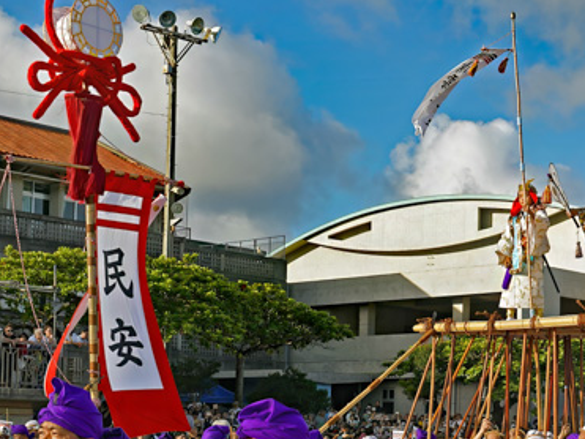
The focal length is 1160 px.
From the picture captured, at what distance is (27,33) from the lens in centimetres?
968

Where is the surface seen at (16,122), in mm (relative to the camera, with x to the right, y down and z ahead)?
(-8859, -3102, 38802)

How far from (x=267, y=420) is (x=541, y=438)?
834cm

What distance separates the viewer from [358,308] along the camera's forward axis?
43.1 meters

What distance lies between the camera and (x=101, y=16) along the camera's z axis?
1015 centimetres

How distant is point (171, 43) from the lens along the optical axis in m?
32.7

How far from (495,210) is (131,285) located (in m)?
31.1

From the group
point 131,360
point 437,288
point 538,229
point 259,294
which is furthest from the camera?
point 437,288

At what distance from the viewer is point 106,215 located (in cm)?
968

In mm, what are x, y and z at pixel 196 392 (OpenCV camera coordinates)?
(-2744, 4949, 33526)

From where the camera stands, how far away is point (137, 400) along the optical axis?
9261 millimetres

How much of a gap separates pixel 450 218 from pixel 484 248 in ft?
5.85

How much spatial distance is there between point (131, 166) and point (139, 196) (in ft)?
83.5

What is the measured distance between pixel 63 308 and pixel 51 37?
64.0 feet

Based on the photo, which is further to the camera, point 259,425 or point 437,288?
point 437,288

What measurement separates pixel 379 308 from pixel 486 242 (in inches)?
227

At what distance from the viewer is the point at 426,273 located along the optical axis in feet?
133

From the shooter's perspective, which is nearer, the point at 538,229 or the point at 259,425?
the point at 259,425

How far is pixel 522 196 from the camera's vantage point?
569 inches

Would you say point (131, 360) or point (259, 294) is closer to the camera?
point (131, 360)

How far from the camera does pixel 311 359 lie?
42.3 meters

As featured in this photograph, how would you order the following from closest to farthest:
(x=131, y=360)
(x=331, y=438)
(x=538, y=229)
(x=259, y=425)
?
1. (x=259, y=425)
2. (x=131, y=360)
3. (x=538, y=229)
4. (x=331, y=438)

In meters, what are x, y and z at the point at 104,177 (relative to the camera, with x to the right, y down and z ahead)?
(-1.51, -0.33, 9.63)
